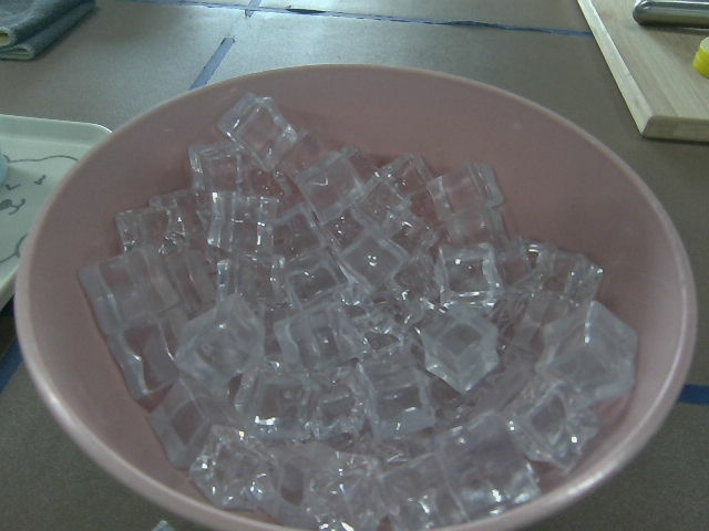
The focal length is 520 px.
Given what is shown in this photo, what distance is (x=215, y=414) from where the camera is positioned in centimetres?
17.1

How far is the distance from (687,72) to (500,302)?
0.339m

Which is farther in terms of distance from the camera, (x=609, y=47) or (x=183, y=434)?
(x=609, y=47)

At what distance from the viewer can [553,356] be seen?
0.548 feet

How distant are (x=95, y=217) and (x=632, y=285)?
0.194m

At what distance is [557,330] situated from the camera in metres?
0.179

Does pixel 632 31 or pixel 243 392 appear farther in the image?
pixel 632 31

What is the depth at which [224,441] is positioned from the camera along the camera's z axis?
15.7 centimetres

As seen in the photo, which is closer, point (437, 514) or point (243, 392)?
point (437, 514)

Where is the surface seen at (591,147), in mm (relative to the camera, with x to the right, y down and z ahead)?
(93, -48, 204)

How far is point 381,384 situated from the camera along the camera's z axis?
18.2cm

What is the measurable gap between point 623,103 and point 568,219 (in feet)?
0.832

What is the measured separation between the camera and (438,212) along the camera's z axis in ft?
0.768

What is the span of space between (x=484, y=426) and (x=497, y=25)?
473mm

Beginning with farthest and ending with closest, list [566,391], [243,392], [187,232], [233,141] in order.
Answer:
1. [233,141]
2. [187,232]
3. [243,392]
4. [566,391]

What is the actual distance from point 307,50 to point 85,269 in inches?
13.82

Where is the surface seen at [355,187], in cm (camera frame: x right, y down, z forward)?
(0.0, -3.6, 22.9)

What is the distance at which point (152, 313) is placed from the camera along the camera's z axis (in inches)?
7.06

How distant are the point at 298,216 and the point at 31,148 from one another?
9.17 inches

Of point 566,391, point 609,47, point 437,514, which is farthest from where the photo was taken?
point 609,47

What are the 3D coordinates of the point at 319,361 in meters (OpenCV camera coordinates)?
(-0.013, 0.034, 0.188)

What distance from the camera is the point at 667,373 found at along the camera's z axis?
0.465 ft

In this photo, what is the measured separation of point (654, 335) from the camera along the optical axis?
16.1cm
